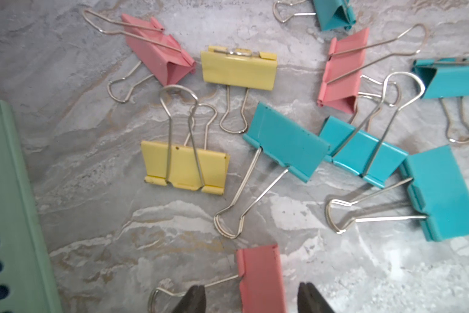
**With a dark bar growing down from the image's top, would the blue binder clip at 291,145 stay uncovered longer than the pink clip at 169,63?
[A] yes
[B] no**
A

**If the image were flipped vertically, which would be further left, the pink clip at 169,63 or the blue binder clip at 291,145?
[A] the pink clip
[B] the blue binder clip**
A

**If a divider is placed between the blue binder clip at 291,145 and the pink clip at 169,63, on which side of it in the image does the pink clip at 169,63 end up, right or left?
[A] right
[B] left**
B

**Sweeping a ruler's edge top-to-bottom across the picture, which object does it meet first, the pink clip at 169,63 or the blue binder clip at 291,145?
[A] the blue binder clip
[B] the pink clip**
B

